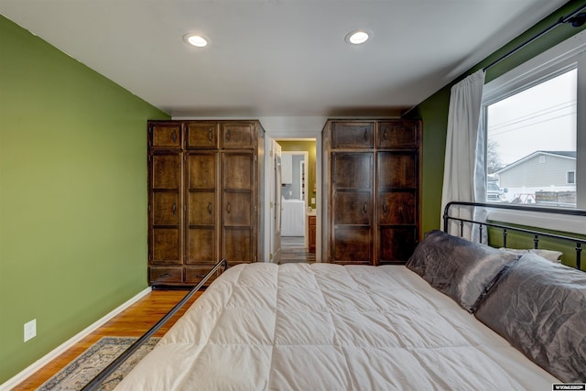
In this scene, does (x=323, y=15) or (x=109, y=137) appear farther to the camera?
(x=109, y=137)

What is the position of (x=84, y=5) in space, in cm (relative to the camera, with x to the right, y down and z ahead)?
(-133, -121, 150)

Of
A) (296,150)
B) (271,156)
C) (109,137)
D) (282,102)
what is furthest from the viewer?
(296,150)

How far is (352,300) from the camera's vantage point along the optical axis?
1.42m

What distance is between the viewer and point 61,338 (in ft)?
6.61

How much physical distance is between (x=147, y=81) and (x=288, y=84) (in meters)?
1.55

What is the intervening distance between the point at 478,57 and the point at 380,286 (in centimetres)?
217

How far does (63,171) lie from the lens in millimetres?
2043

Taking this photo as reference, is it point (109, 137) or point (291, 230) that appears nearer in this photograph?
point (109, 137)

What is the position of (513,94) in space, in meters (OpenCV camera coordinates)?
(1.78, -0.82, 1.90)

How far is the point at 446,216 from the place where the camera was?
2.38m

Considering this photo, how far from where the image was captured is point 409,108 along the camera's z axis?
3395 millimetres

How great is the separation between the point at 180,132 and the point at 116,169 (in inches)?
35.7

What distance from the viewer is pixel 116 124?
266cm

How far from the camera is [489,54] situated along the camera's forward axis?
2.04 m

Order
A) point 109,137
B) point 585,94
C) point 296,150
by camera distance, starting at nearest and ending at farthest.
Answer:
point 585,94 < point 109,137 < point 296,150

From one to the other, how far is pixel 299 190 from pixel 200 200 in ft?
13.7

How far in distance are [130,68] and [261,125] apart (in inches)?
67.7

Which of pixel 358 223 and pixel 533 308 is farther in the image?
pixel 358 223

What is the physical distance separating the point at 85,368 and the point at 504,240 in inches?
133

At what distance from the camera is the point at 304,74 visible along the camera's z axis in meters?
2.39

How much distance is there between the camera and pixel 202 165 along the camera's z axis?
3.20m

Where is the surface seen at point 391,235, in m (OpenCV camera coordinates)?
(1.33, 0.54, 3.17)
